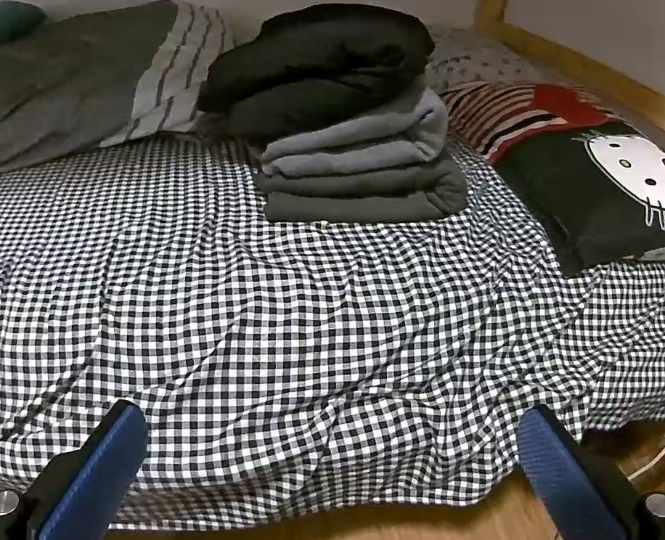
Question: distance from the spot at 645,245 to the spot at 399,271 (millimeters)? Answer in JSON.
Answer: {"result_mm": 388}

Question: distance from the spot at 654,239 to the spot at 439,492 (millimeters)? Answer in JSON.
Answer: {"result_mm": 482}

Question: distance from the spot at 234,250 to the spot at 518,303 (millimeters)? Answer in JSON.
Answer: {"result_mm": 353}

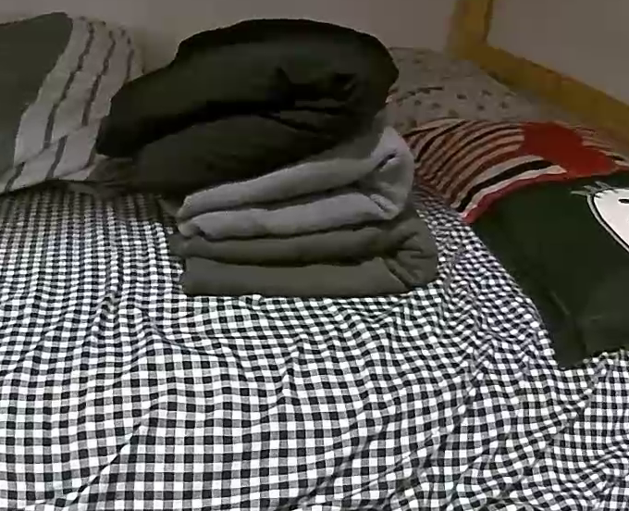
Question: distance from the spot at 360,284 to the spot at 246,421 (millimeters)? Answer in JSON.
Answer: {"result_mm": 227}

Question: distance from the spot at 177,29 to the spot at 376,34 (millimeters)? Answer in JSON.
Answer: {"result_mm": 555}

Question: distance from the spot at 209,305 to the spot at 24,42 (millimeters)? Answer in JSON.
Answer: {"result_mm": 906}

